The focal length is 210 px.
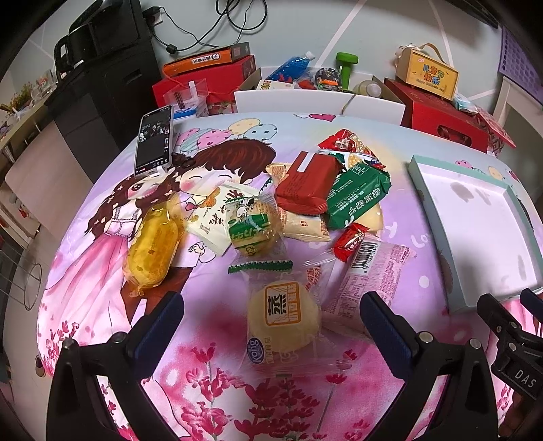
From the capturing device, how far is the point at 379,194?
0.175 metres

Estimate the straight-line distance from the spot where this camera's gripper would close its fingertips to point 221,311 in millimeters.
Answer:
74

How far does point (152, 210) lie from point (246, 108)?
14.52 inches

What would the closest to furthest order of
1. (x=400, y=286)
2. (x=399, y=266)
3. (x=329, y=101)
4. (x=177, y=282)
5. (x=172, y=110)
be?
(x=399, y=266) → (x=400, y=286) → (x=177, y=282) → (x=172, y=110) → (x=329, y=101)

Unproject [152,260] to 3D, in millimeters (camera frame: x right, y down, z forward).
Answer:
(-109, 25, 170)

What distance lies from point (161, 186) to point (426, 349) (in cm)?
33.4

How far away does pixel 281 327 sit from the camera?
0.421 ft

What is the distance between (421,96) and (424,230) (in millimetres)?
510

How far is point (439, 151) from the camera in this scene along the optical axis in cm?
29.9

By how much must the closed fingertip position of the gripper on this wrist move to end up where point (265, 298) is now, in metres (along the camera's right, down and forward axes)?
(-0.003, 0.011, 0.013)

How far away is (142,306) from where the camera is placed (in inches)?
7.19

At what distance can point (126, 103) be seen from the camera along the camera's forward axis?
16.50 inches

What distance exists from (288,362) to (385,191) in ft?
0.551

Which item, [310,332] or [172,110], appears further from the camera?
[172,110]

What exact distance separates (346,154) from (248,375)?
24.4 cm

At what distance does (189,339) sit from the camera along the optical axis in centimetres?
16.3

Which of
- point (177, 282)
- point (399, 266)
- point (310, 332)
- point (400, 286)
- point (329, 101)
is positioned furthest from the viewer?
point (329, 101)

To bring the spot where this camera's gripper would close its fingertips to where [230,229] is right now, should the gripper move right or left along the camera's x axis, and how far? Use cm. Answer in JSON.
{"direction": "left", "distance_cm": 3.8}

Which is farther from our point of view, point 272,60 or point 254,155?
point 272,60

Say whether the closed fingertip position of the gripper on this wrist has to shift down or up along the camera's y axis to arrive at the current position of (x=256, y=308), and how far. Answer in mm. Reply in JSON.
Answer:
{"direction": "down", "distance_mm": 19}

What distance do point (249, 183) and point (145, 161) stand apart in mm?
206

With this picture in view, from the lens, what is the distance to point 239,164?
286mm

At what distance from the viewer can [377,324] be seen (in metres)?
0.084

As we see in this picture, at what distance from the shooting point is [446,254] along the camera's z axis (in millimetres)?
163

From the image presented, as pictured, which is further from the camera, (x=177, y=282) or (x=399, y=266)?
(x=177, y=282)

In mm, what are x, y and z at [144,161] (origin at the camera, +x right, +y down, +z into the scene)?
(-221, -126, 302)

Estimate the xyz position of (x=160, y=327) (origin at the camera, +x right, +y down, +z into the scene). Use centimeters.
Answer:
(-4.8, 4.1, 7.6)
